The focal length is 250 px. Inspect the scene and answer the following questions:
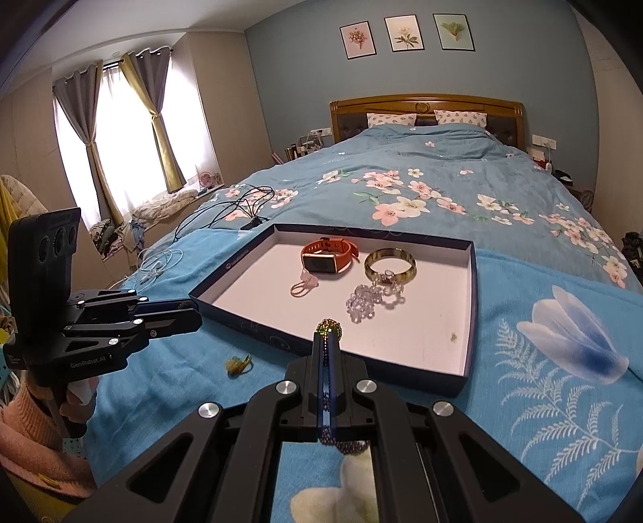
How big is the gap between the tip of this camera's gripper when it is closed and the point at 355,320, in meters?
0.111

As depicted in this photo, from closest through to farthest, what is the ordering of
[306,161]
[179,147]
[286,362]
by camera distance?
[286,362]
[306,161]
[179,147]

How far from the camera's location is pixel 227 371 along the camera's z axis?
0.689 ft

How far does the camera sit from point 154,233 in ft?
5.855

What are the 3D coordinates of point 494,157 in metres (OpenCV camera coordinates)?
(1.087, -0.768, 1.138)

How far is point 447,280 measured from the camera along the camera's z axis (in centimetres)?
25.5

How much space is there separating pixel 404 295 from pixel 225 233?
1.260ft

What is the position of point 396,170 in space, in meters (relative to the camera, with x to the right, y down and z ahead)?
(0.270, -0.395, 0.812)

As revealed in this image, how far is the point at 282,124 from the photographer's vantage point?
243.9 centimetres

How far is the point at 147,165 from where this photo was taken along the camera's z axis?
183.7 centimetres

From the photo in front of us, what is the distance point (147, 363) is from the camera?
22.5 cm

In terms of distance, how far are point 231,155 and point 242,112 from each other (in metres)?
0.556

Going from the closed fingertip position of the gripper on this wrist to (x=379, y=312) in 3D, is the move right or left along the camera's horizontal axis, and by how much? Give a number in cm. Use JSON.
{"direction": "right", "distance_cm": 5.4}

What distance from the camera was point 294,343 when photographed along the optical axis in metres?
0.201

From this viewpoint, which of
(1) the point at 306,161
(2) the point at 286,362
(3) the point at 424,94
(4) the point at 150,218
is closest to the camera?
(2) the point at 286,362

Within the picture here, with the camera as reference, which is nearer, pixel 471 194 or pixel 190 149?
pixel 471 194

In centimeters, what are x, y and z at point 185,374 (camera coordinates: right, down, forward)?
(-14.0, 9.7, 20.9)

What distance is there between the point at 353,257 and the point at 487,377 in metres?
0.220

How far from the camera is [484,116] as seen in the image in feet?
4.243

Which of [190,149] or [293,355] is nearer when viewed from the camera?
[293,355]

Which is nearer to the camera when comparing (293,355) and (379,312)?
(293,355)

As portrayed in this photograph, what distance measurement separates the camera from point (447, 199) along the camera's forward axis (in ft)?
2.090

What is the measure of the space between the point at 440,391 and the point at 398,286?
0.131 m

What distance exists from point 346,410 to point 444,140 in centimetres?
181.8

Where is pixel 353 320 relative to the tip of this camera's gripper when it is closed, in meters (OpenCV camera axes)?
(0.029, 0.004, 0.108)

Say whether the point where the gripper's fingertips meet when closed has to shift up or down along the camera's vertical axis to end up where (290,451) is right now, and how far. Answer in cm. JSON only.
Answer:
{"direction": "down", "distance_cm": 8.6}

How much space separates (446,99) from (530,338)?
7.044 feet
